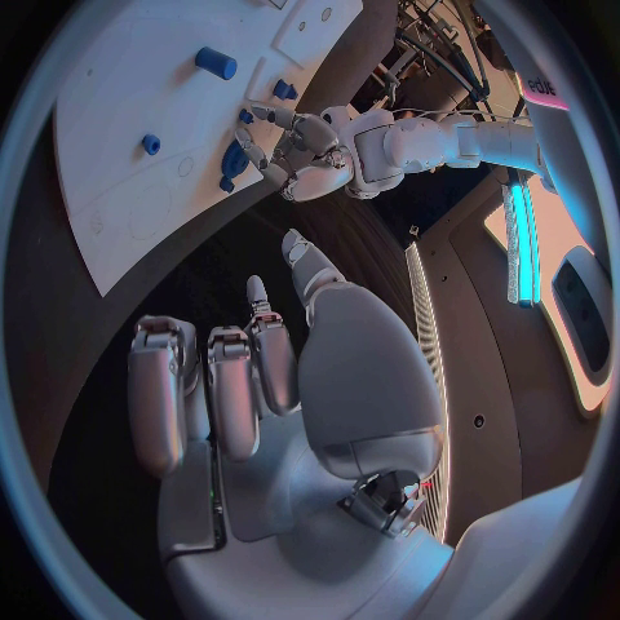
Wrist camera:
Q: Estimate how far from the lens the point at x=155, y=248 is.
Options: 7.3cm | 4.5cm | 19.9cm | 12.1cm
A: 19.9cm
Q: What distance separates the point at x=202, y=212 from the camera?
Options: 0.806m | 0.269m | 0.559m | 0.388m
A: 0.269m
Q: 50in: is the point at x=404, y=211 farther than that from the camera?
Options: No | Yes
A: Yes
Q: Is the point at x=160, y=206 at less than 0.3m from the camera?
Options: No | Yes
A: Yes
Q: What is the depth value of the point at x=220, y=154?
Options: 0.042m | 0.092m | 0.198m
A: 0.198m
